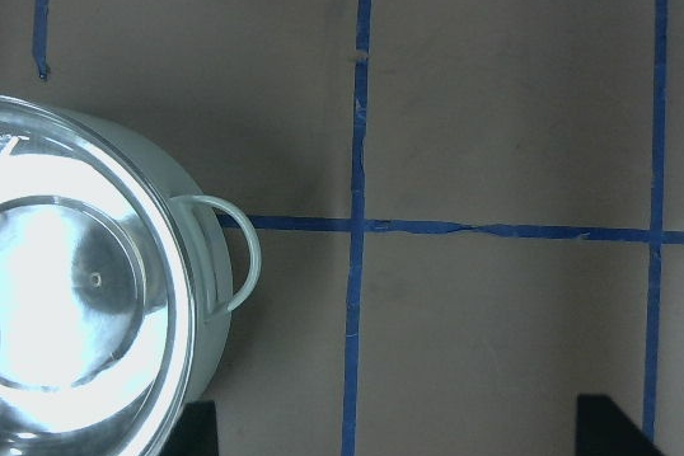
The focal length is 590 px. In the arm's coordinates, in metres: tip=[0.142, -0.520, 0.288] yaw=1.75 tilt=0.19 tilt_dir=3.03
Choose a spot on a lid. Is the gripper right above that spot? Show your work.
Lid: pixel (68, 299)
Going straight down, the gripper lands at: (346, 300)
Error right in the picture ≈ -0.192 m
Error up in the picture ≈ 0.009 m
Picture right, in the arm's axes = (cos(yaw), sin(yaw)) = (cos(1.75), sin(1.75)) = (-0.178, 0.984)
Picture up, in the arm's axes = (-sin(yaw), cos(yaw)) = (-0.984, -0.178)
Move = error right × picture right + error up × picture up = -0.192 × (-0.178, 0.984) + 0.009 × (-0.984, -0.178) = (0.025, -0.191) m
New position = tip + move = (0.142, -0.520) + (0.025, -0.191) = (0.167, -0.711) m
Distance to move = √(0.025² + (-0.191)²) = 0.193 m
Lined up (within 0.02 m)? 0.193 ≥ 0.02, so no
